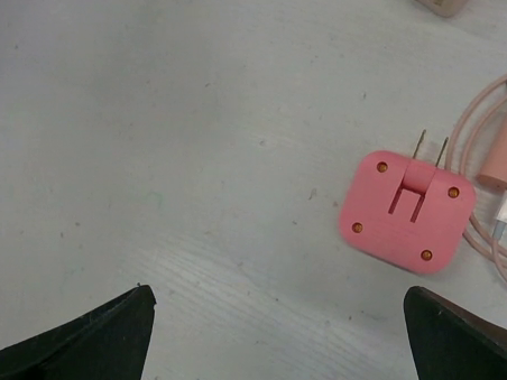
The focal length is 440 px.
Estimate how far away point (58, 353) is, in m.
0.089
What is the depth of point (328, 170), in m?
0.266
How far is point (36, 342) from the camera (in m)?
0.095
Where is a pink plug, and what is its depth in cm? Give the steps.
Location: (406, 210)
Endpoints: (354, 175), (466, 222)
Size in pixels = sqrt((466 - 354)**2 + (222 - 175)**2) = 121 px
Actual size ~ 6.4 cm
Distance from the camera = focal length * actual size / size in pixels = 440 * 6.4 / 121 = 23.3 cm
